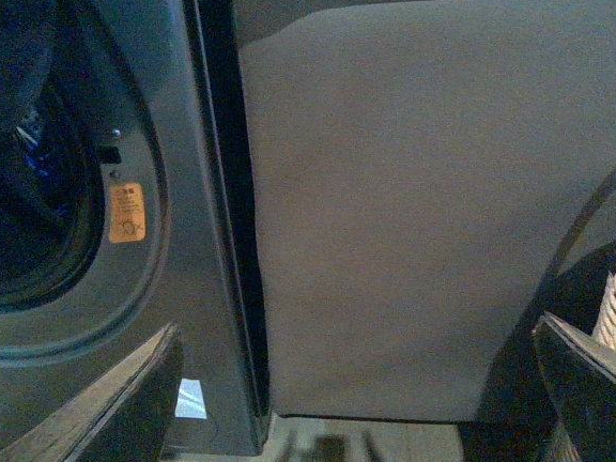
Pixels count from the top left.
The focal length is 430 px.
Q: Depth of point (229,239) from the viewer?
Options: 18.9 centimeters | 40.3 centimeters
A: 40.3 centimeters
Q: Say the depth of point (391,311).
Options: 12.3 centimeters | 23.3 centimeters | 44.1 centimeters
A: 44.1 centimeters
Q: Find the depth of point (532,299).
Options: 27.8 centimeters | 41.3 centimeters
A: 41.3 centimeters
